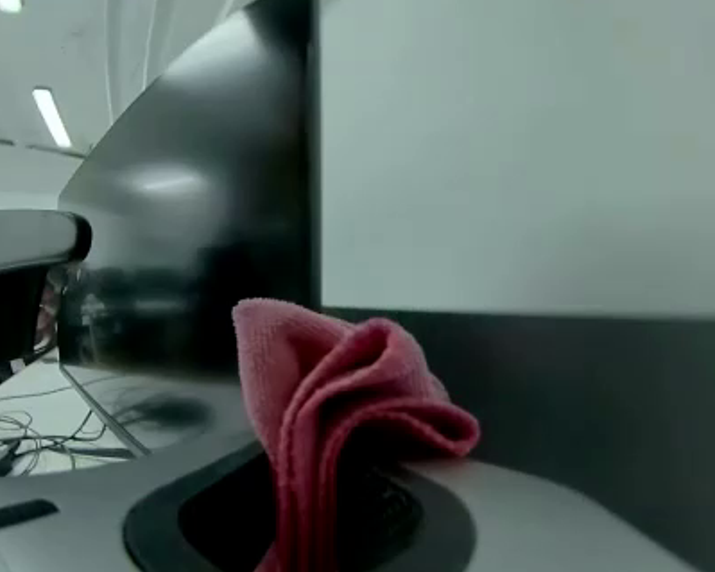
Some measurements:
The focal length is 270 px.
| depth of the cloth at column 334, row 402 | 0.085 metres |
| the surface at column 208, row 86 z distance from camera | 0.143 metres |
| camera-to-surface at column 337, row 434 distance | 0.080 metres |
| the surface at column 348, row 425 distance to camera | 0.081 metres |
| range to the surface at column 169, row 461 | 0.058 metres |
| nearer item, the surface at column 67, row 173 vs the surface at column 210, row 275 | the surface at column 210, row 275 |
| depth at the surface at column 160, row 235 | 0.158 metres |
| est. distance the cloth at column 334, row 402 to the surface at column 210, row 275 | 0.103 metres |
